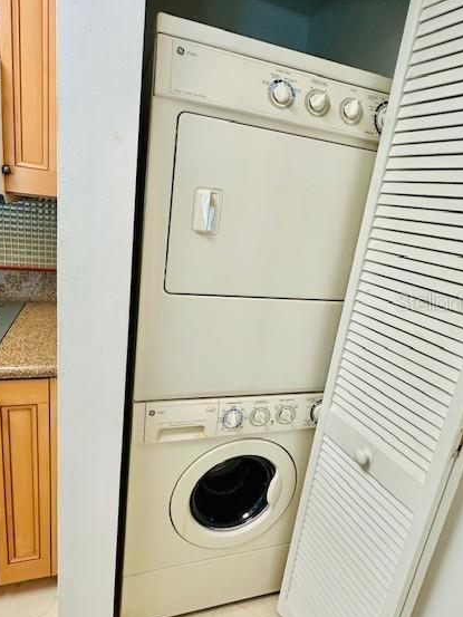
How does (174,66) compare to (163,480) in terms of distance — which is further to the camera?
(163,480)

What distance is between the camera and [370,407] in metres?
1.08

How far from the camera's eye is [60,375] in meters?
0.90

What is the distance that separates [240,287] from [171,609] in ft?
4.10

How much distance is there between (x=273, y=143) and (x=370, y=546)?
3.82 feet

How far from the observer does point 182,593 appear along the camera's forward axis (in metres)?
1.43

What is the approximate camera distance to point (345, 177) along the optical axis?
1.14 metres

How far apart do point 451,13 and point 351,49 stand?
79cm

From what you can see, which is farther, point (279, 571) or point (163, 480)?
point (279, 571)

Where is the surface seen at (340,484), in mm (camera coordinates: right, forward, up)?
(341, 1198, -549)

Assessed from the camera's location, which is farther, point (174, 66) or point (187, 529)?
point (187, 529)

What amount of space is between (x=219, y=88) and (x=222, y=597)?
69.9 inches

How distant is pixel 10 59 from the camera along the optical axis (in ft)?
3.88

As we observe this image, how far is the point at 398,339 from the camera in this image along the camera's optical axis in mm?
1003

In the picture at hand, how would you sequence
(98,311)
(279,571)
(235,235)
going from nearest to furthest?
(98,311) → (235,235) → (279,571)

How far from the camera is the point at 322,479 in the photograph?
4.17 feet

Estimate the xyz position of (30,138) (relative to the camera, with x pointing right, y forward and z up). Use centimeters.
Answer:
(-67, 128, 57)

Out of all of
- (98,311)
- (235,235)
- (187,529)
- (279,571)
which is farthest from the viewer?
(279,571)

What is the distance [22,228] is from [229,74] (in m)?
1.14

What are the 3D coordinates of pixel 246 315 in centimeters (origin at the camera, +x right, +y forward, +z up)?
(4, 116, -2)

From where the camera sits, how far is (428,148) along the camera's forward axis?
0.92 m

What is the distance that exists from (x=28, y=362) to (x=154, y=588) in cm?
92

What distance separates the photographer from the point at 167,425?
1173 mm
